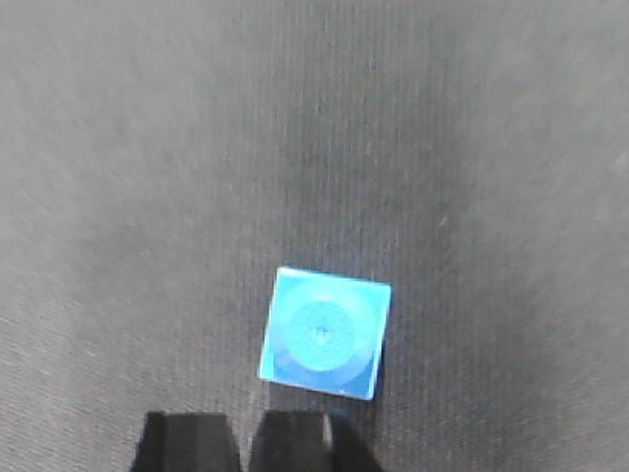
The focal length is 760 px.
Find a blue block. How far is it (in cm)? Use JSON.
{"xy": [325, 331], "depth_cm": 21.4}
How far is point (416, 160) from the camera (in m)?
0.239
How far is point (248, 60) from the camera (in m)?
0.247
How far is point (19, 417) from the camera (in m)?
0.249
